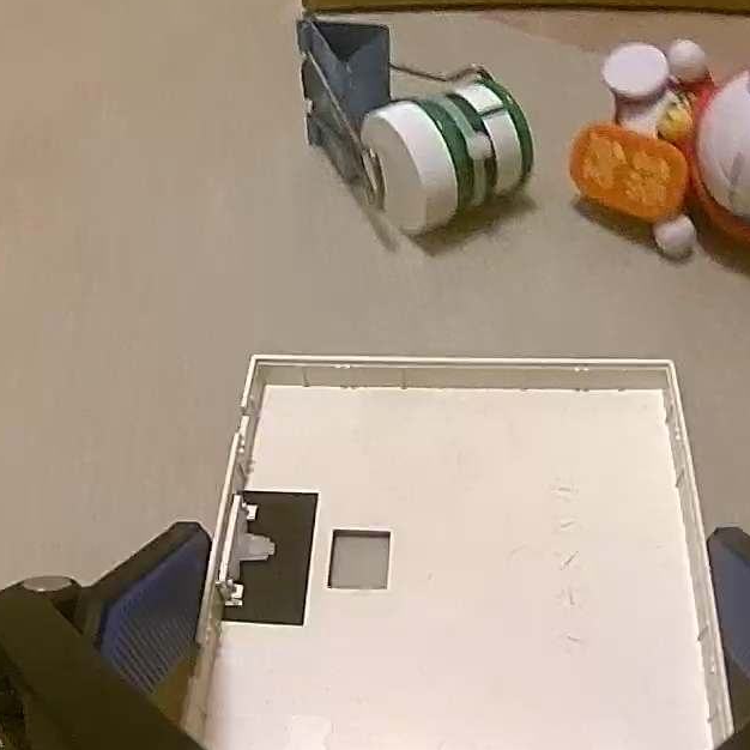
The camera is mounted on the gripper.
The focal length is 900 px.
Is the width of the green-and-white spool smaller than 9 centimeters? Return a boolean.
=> True
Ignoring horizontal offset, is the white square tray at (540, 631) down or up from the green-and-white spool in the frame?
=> Down.
